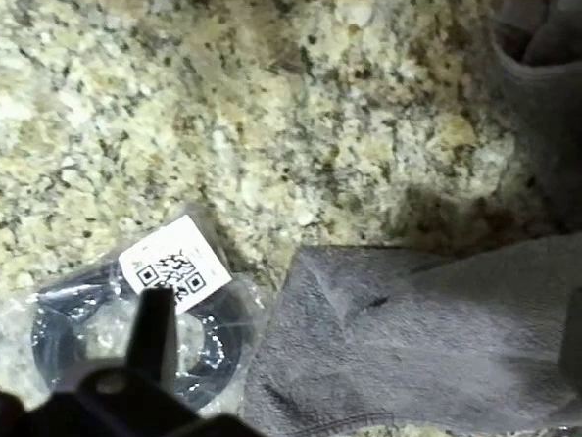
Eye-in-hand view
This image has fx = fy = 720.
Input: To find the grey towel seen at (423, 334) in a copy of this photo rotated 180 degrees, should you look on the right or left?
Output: left
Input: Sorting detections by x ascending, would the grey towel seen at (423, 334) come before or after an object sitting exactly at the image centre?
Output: after
